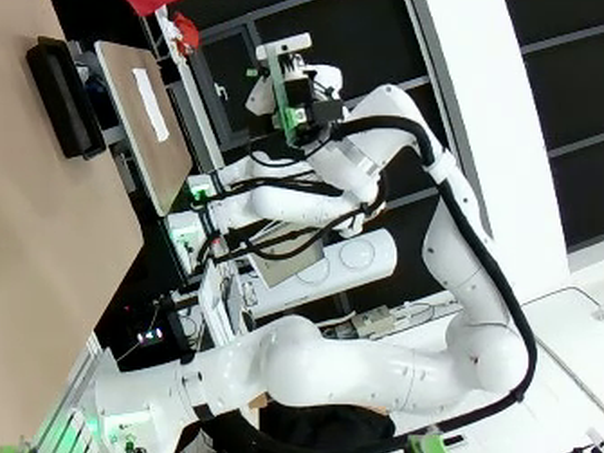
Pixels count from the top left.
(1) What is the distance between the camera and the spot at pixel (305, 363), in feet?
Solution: 3.3 feet
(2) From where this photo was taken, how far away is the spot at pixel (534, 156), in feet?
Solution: 15.9 feet
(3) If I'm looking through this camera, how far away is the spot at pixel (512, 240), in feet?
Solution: 16.4 feet
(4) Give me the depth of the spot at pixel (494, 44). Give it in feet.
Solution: 15.1 feet
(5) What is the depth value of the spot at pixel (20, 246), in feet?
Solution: 2.1 feet
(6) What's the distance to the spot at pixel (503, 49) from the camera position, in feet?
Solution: 15.1 feet
